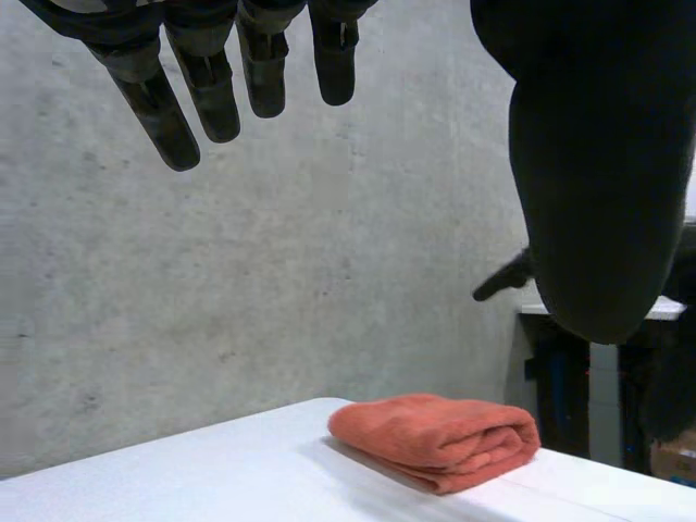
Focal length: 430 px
Operator: How far off is the spot at pixel x=418, y=86 from whoever took this picture?
Robot: 1.15 metres
Operator: Quick check: how far is the spot at pixel x=233, y=232 from the spot at pixel x=418, y=86?
Robot: 0.71 metres
Operator: The spot at pixel x=508, y=385 from the spot at pixel x=443, y=76, distance?
Robot: 1.07 metres
Operator: Could you tell me how far apart the spot at pixel x=296, y=505 and the spot at pixel x=303, y=299 really are?
Robot: 0.45 metres
Operator: Depth ordering question: the spot at pixel x=508, y=385 in front of the spot at pixel x=241, y=75 relative to the camera?
Robot: no
